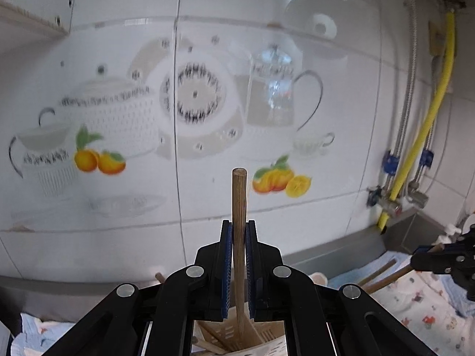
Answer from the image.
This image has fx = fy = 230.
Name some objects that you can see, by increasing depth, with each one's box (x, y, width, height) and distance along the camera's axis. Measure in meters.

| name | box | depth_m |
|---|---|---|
| blue valve handle | [382, 150, 18, 26] | 0.363 |
| blue valve handle | [419, 149, 15, 20] | 0.383 |

